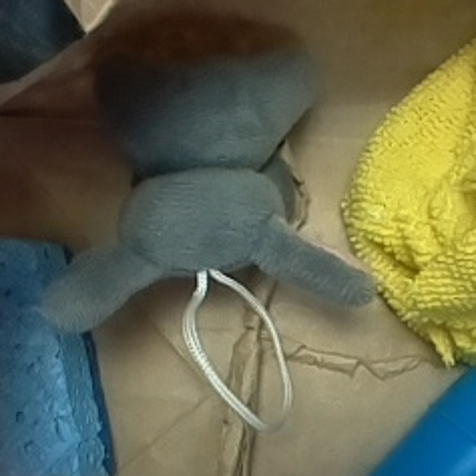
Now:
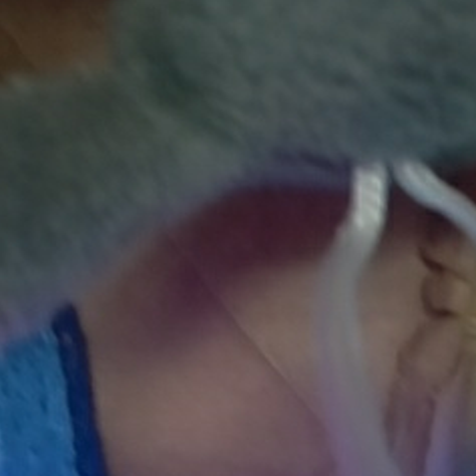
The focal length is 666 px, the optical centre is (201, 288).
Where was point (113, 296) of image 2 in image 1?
[109, 324]
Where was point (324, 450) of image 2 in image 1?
[203, 390]
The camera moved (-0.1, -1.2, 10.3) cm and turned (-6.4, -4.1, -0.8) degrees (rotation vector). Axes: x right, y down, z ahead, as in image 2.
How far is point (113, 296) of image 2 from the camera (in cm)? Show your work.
Match in image 1: (109, 324)
Lens distortion: small
With the camera's turn undone = (109, 324) rotated by (6.4, 4.1, 0.8) degrees = (157, 249)
Parallax in y = 249 - 296 = -47 px
Pixels from centre = 249 - 288 = -39 px
Depth = (focal length * move down - pixels from centre * move ahead) / parallax = (666 * (-1.2) - (-39) * 10.3) / (-47) = (-799.2 - (-401.7)) / (-47) = -397.5 / (-47) = 8.5 cm
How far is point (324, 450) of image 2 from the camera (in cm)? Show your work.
Match in image 1: (203, 390)
Lens distortion: small
With the camera's turn undone = (203, 390) rotated by (6.4, 4.1, 0.8) degrees = (250, 315)
Parallax in y = 315 - 450 = -135 px
Pixels from centre = 315 - 288 = 27 px
Depth = (focal length * move down - pixels from centre * move ahead) / parallax = (666 * (-1.2) - 27 * 10.3) / (-135) = (-799.2 - 278.1) / (-135) = -1077.3 / (-135) = 8.0 cm
